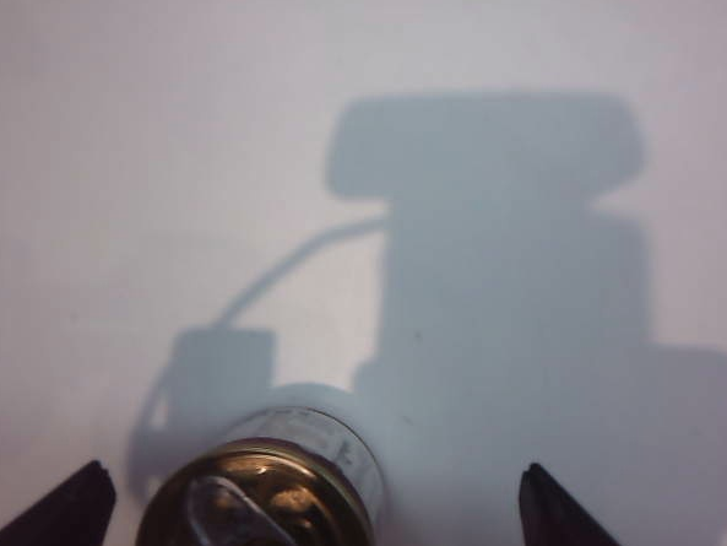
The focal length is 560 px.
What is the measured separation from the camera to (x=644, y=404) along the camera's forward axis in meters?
0.15

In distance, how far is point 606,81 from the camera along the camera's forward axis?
0.499ft

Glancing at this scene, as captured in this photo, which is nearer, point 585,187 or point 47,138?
point 585,187

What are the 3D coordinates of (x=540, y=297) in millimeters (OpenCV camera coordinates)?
(49, 7, 155)

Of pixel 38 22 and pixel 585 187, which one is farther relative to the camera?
pixel 38 22

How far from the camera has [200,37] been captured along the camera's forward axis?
16.7 centimetres

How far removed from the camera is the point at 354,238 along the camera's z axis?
0.16 meters

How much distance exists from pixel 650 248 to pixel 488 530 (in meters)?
0.09

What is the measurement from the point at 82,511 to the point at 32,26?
0.510ft

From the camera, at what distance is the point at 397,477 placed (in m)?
0.16

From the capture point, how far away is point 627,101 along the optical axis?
0.15 meters

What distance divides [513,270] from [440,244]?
0.070 feet

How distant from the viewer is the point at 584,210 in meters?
0.15

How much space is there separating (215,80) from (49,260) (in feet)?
0.25

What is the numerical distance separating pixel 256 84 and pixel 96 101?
51 mm

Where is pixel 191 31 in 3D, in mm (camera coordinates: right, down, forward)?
(-51, -72, 168)

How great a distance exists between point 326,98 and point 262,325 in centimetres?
6.9

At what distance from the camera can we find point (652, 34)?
0.15 metres

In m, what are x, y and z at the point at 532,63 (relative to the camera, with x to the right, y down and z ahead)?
(0.047, -0.058, 0.155)

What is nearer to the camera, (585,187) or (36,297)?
(585,187)

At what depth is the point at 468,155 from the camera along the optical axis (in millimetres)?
157
